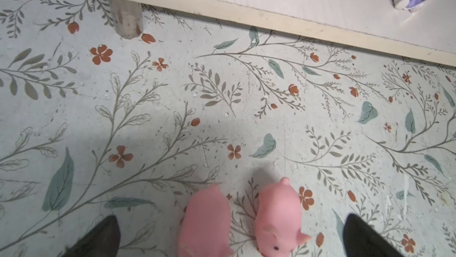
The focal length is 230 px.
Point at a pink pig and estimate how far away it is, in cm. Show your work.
Location: (276, 225)
Edges: (254, 228), (301, 213)
Size in the image = √((301 − 254)² + (228 − 213)²) = 49 px
Physical size ≈ 3.3 cm
Depth = focal length × physical size ÷ size in the image = 230 × 3.3 ÷ 49 = 15.5 cm
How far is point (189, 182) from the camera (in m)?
0.165
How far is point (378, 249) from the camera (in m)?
0.074
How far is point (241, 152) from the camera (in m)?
0.185
